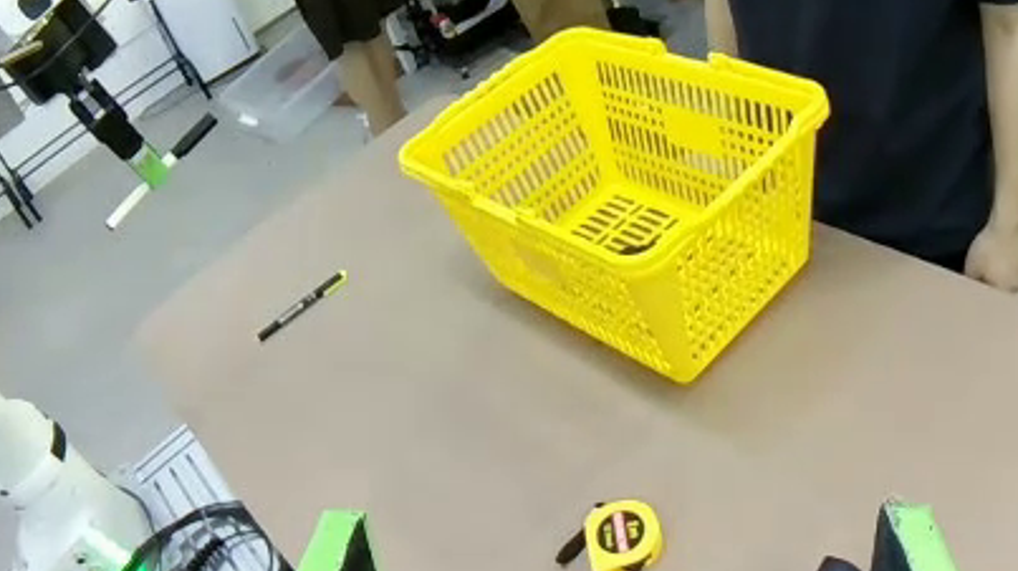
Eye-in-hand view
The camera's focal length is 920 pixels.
**Question:** Lit by the same flash from equal distance, which of the tape measure or the yellow basket seen at (x=625, y=180) would block less of the light?
(A) the yellow basket
(B) the tape measure
**Answer:** B

**Question:** If the yellow basket seen at (x=625, y=180) and the tape measure were each laid flat in a case, which would need the shorter case, the tape measure or the yellow basket seen at (x=625, y=180)?
(A) the yellow basket
(B) the tape measure
**Answer:** B

